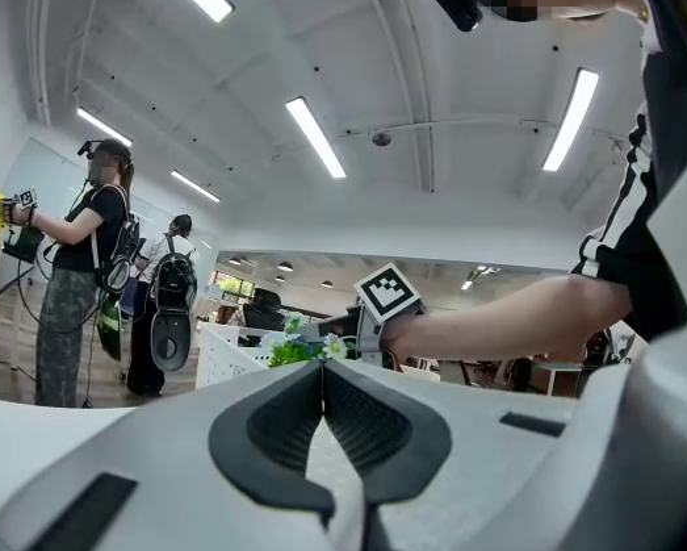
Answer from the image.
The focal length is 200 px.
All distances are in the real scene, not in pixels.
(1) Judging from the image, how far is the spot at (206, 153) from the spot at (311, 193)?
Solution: 2.59 m
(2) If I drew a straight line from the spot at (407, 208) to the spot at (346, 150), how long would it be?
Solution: 1.46 m
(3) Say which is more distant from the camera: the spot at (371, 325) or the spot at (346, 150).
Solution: The spot at (346, 150)
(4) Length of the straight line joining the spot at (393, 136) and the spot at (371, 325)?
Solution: 3.14 m
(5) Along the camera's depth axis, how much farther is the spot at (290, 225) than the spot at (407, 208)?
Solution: 0.93 m
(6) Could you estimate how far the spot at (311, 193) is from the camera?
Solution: 4.22 m
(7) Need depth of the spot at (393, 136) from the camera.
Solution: 2.49 m
